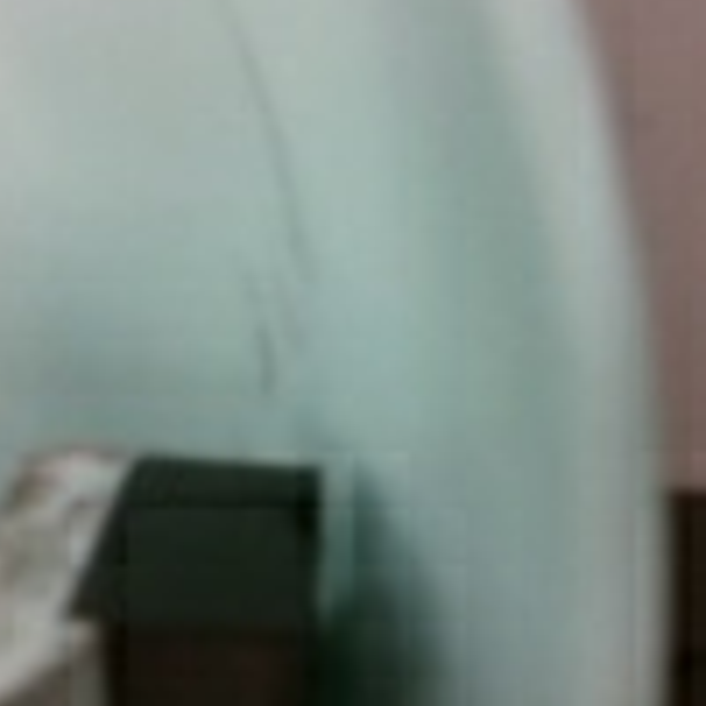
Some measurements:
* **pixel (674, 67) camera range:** 3.2 inches
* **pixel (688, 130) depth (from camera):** 3.3 inches
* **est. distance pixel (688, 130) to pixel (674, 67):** 0.2 inches
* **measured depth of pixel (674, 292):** 3.3 inches
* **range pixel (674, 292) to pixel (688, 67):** 0.7 inches
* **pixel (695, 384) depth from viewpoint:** 3.4 inches
